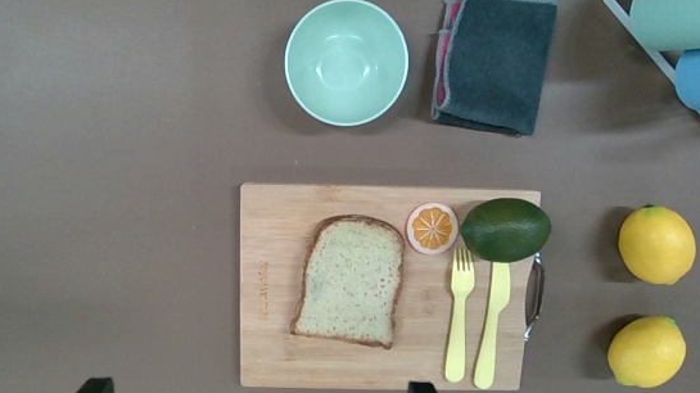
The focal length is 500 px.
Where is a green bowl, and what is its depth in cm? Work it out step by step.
Position in the image: (344, 57)
Opposite edges: (285, 62), (407, 62)
Span in pixels = 407 − 285 = 122 px
Physical span ≈ 11.9 cm
Depth = focal length × physical span ÷ span in pixels = 500 × 11.9 ÷ 122 = 48.8 cm
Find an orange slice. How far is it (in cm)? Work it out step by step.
Position in the image: (433, 222)
Opposite edges: (432, 203), (432, 253)
Span in pixels = 253 − 203 = 50 px
Physical span ≈ 5.5 cm
Depth = focal length × physical span ÷ span in pixels = 500 × 5.5 ÷ 50 = 55.0 cm
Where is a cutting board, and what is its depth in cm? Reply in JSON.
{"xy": [283, 216], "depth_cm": 54.4}
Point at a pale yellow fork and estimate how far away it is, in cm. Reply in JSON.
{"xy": [463, 281], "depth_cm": 54.9}
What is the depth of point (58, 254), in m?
0.567
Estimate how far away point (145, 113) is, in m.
0.541
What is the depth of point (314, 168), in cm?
55.0
